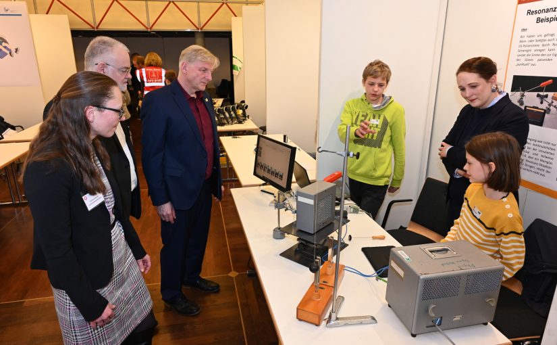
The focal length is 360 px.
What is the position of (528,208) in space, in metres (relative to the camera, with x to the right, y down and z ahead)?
(1.52, 0.22, 2.18)

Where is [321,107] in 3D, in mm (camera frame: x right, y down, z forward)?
(329, -497, 2742)

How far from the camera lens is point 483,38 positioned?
246cm

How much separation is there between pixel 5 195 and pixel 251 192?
4.10m

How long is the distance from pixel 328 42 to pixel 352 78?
33cm

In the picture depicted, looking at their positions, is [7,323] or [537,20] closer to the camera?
[537,20]

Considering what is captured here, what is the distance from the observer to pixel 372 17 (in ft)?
8.70

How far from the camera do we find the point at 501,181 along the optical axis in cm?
166

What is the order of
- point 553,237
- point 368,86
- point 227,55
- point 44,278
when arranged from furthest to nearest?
point 227,55, point 44,278, point 368,86, point 553,237

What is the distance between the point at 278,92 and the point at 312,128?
690 millimetres

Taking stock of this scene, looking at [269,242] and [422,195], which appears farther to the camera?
[422,195]

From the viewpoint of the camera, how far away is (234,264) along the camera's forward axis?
10.3ft

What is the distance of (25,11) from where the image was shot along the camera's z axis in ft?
18.1

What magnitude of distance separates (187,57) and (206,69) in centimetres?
13

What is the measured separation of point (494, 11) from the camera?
235cm

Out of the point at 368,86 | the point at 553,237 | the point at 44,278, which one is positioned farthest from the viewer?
the point at 44,278

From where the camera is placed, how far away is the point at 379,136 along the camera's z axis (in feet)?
8.20

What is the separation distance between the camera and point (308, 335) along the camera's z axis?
1.30 metres

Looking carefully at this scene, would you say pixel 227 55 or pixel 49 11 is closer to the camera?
pixel 49 11

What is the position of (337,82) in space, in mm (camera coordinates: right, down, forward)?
(451, -684, 2729)

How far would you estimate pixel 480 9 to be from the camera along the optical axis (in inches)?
97.3

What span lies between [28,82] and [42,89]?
0.85ft

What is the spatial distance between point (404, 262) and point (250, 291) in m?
1.72
